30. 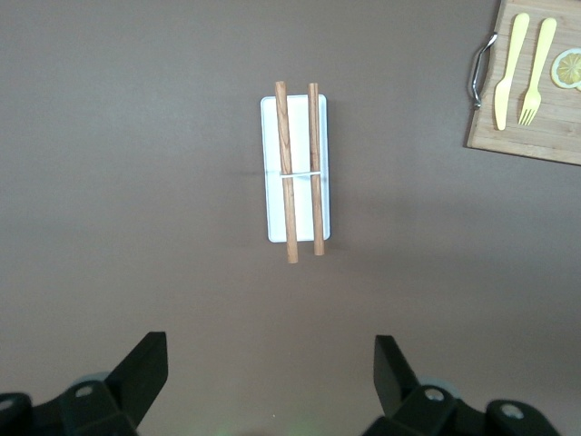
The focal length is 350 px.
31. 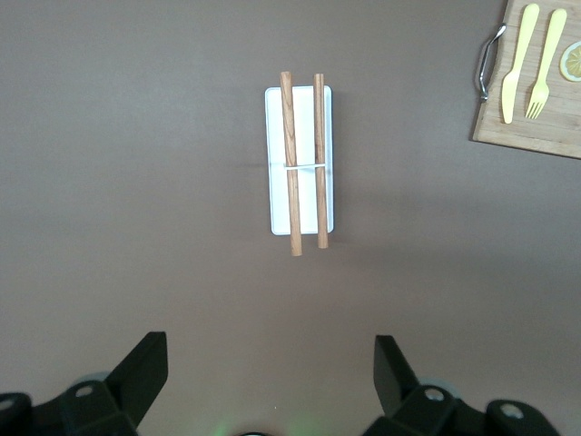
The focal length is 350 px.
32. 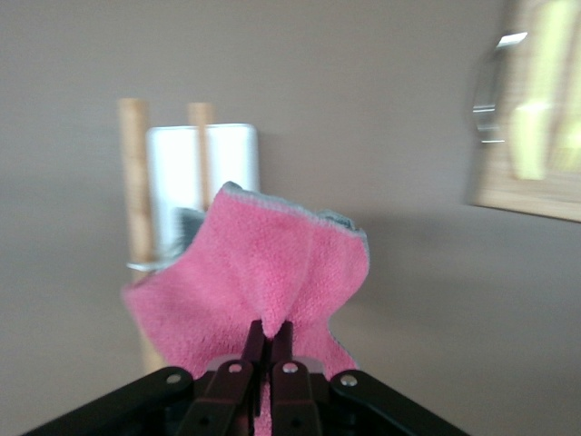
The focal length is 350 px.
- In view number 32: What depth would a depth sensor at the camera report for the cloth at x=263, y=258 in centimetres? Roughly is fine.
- Roughly 15 centimetres
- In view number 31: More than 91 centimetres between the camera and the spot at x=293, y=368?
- No
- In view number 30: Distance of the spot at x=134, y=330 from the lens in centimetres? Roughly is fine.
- Roughly 65 centimetres
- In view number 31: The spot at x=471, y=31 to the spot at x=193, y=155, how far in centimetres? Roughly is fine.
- Roughly 49 centimetres
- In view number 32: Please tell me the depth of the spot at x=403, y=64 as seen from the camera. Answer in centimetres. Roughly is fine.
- Roughly 37 centimetres
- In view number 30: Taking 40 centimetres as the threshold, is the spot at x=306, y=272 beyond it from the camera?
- Yes
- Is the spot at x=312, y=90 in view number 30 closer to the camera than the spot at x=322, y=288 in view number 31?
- Yes
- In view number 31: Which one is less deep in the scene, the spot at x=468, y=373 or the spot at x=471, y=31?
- The spot at x=471, y=31
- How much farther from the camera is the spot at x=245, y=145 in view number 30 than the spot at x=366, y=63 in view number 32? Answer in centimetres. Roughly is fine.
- 22 centimetres
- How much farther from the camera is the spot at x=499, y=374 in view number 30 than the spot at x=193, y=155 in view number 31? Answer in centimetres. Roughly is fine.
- 9 centimetres
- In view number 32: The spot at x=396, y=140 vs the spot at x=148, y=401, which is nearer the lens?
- The spot at x=148, y=401
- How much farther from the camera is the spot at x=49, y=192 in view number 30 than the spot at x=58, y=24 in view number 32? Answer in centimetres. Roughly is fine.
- 23 centimetres
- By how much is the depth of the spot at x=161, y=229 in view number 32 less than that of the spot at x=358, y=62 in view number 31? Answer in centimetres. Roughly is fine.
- 18 centimetres
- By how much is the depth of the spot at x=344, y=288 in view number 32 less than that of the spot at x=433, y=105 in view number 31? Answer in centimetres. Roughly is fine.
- 41 centimetres
